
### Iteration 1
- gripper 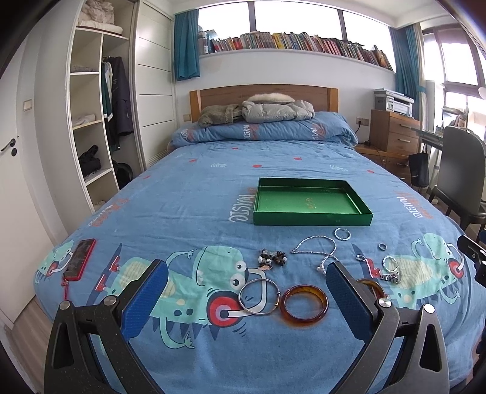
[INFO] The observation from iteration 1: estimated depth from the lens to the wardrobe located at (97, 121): 87cm

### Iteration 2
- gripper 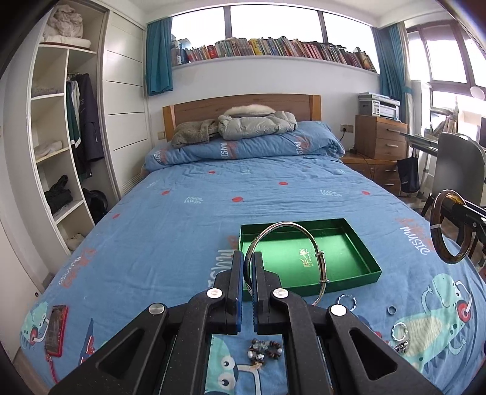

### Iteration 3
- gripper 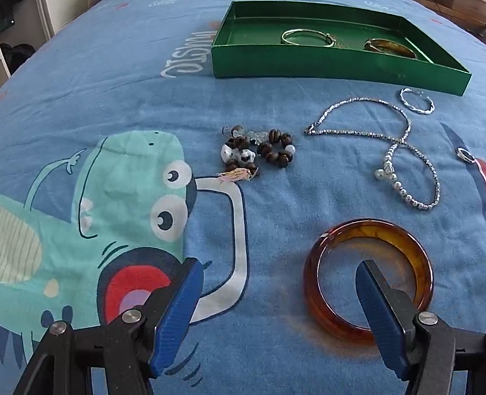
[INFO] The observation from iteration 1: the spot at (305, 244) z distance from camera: 37cm
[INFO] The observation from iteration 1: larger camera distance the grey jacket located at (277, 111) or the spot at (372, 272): the grey jacket located at (277, 111)
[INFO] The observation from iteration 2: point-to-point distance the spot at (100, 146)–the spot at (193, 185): 90cm
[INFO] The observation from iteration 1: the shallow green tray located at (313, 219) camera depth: 41cm
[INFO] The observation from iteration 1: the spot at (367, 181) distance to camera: 65cm
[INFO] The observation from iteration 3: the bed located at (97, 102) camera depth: 26cm
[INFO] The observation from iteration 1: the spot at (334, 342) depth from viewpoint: 19cm
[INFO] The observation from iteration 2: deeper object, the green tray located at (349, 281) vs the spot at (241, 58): the spot at (241, 58)
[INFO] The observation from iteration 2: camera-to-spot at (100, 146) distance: 102cm
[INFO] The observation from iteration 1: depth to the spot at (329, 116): 141cm
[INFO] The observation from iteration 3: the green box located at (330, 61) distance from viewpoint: 23cm
